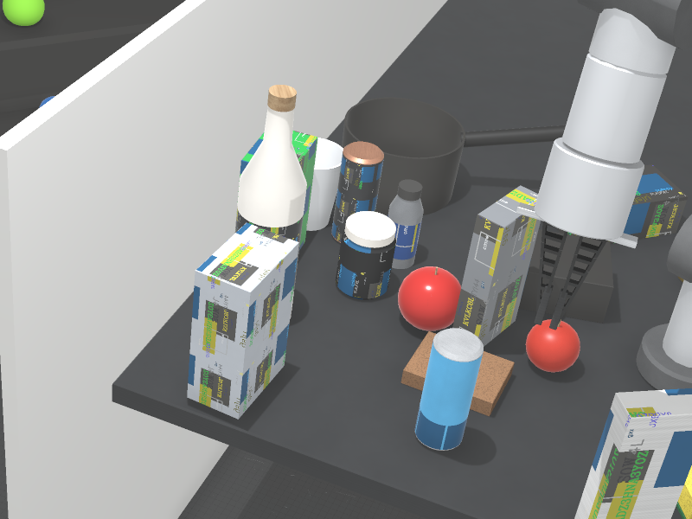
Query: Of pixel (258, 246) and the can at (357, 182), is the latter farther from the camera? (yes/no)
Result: yes
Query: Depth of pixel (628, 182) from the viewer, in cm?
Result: 103
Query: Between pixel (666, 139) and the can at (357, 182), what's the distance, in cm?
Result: 66
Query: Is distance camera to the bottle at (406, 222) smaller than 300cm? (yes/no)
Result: yes
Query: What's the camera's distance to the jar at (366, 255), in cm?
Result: 151
